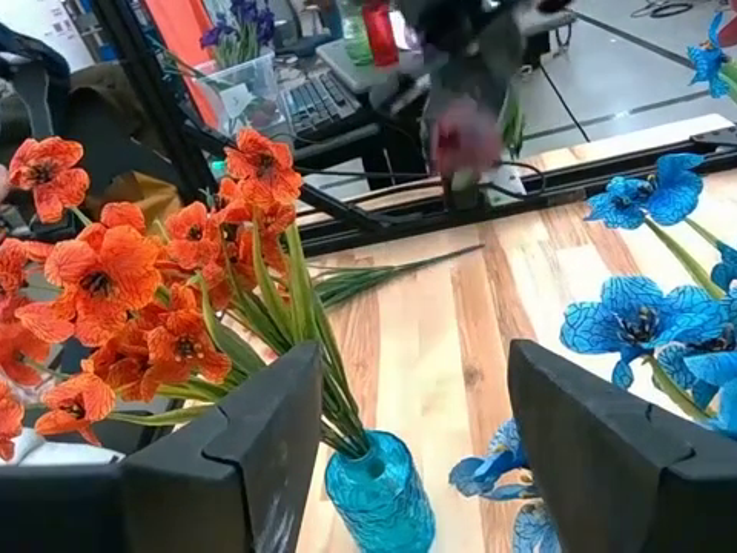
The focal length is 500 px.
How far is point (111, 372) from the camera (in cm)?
19.0
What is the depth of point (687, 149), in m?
0.71
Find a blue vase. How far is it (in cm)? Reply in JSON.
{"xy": [373, 486], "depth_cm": 31.1}
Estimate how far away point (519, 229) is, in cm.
68.7
